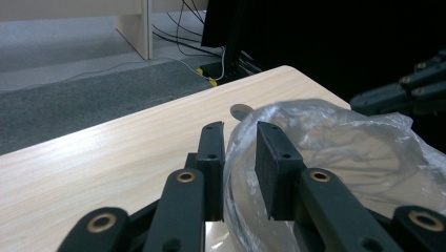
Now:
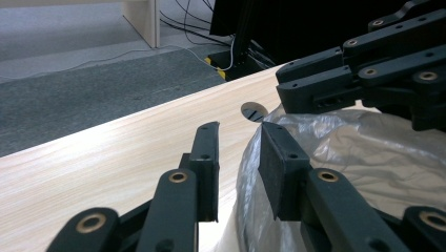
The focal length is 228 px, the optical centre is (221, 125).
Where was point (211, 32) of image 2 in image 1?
[203, 43]
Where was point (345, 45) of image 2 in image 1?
moved
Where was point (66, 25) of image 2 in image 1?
[60, 38]
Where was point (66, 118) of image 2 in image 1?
[59, 128]
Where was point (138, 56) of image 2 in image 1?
[131, 67]
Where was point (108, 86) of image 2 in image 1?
[102, 97]
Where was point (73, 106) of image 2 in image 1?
[66, 117]
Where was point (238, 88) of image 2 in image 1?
[227, 91]
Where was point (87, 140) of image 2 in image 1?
[85, 139]
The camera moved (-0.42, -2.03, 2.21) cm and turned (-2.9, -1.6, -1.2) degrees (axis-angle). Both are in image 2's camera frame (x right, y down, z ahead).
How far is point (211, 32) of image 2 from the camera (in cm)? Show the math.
Match in image 1: (203, 43)
Lens distortion: small
With the camera's turn undone = (203, 43) rotated by (2.9, 1.6, 1.2) degrees = (211, 30)
Disparity in y = 30 - 32 = -2 px, too small to triangulate
Estimated depth ≈ 154.6 cm
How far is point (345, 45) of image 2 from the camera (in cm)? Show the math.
Match in image 1: it moved, so can't triangulate
Estimated depth ≈ 13.5 cm
